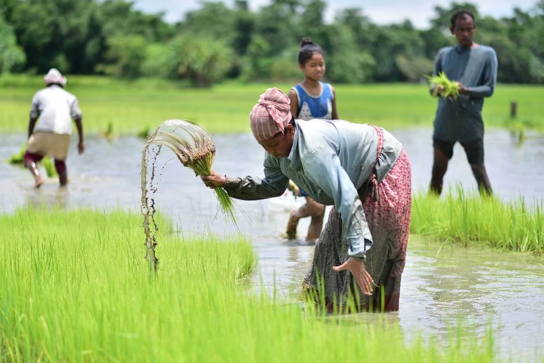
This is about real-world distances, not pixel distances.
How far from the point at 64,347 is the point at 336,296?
2535 millimetres

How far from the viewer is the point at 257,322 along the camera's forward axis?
744 centimetres

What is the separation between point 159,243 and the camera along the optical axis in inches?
475

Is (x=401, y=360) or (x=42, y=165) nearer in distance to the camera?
(x=401, y=360)

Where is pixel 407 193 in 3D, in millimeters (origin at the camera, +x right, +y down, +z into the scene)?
(723, 64, 9496)

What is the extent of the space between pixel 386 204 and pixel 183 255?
6.83 ft

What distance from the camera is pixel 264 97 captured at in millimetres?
8673

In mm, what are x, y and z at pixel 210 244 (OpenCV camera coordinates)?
(-418, 428, 12060)

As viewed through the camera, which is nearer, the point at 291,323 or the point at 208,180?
the point at 291,323

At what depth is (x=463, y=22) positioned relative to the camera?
54.0 feet

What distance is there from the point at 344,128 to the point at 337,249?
0.82 metres

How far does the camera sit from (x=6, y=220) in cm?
1493

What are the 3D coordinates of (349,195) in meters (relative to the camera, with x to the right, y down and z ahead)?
(0.37, 0.07, 8.37)

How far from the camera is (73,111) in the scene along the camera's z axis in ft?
78.7

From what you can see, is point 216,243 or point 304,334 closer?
point 304,334

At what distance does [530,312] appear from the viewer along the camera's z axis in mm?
9803

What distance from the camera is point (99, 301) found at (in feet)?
26.3

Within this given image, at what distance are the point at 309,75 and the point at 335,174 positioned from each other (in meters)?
5.92

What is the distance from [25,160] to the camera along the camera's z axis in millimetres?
23921

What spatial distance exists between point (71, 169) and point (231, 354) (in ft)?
74.8

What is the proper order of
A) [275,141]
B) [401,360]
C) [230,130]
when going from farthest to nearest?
1. [230,130]
2. [275,141]
3. [401,360]

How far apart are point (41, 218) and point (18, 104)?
174 ft

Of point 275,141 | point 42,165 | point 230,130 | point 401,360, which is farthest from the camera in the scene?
point 230,130
